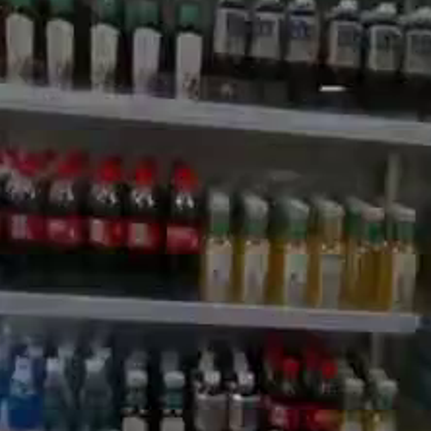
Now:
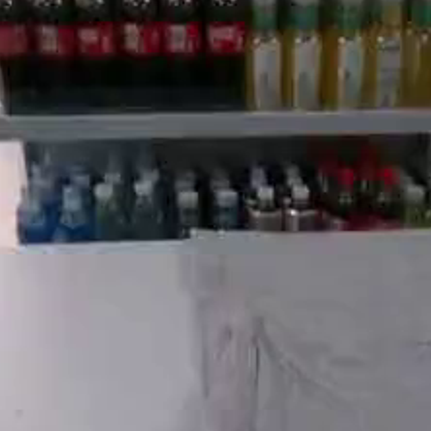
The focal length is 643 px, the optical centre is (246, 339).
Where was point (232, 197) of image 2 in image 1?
[179, 379]
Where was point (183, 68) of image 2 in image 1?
[142, 261]
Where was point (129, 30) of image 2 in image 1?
[94, 224]
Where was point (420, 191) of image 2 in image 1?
[359, 384]
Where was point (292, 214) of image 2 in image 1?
[236, 399]
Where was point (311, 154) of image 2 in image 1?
[259, 342]
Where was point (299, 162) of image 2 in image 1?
[247, 349]
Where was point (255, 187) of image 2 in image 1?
[202, 371]
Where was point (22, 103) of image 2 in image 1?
out of view
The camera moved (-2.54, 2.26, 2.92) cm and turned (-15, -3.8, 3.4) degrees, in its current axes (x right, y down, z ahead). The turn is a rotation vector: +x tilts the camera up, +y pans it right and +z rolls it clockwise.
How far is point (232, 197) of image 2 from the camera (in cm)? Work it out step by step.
Match in image 1: (179, 379)
Lens distortion: small
Without the rotation = (179, 379) rotated by (15, 3.8, -3.4) degrees = (219, 212)
Disparity in y = 212 - 197 = 15 px
Pixels from centre = 212 - 339 = -127 px
Depth = (focal length * move down - pixels from centre * move ahead) / disparity = (643 * 2.26 - (-127) * 2.92) / 15 = (1453.18 - (-370.84)) / 15 = 1824.02 / 15 = 121.6 cm
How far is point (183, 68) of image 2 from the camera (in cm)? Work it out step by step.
Match in image 1: (142, 261)
Lens distortion: small
Without the rotation = (142, 261) rotated by (15, 3.8, -3.4) degrees = (170, 88)
Disparity in y = 88 - 68 = 20 px
Pixels from centre = 88 - 339 = -251 px
Depth = (focal length * move down - pixels from centre * move ahead) / disparity = (643 * 2.26 - (-251) * 2.92) / 20 = (1453.18 - (-732.92)) / 20 = 2186.1 / 20 = 109.3 cm
